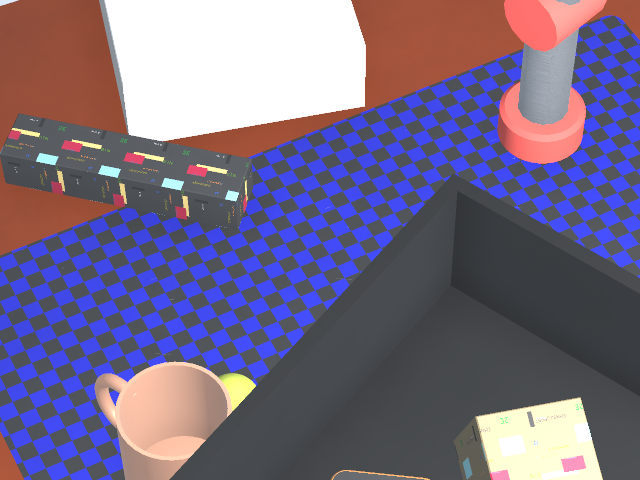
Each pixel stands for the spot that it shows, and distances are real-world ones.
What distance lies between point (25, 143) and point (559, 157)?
433mm

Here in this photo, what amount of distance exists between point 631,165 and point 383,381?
0.976ft

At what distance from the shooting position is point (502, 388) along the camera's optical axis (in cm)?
150.3

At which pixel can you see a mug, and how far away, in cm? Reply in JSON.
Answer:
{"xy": [163, 416], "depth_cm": 145.3}

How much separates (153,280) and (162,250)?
0.099 feet

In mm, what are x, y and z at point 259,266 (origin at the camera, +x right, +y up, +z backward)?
(-48, -21, -1579)

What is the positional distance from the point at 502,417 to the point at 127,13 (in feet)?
1.800

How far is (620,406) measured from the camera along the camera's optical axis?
1492 millimetres

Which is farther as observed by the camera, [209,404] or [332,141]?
[332,141]

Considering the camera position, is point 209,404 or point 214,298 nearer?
point 209,404

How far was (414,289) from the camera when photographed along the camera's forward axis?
4.914 feet

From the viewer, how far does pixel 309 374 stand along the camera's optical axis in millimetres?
1405

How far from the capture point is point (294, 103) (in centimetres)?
165.9

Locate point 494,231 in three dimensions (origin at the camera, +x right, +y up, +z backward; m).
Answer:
(0.129, 0.006, -1.474)

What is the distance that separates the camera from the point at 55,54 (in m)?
1.722

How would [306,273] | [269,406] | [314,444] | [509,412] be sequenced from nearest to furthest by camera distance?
[509,412] → [269,406] → [314,444] → [306,273]

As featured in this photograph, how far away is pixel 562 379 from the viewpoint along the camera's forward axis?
1507mm

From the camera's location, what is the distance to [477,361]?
4.980 feet
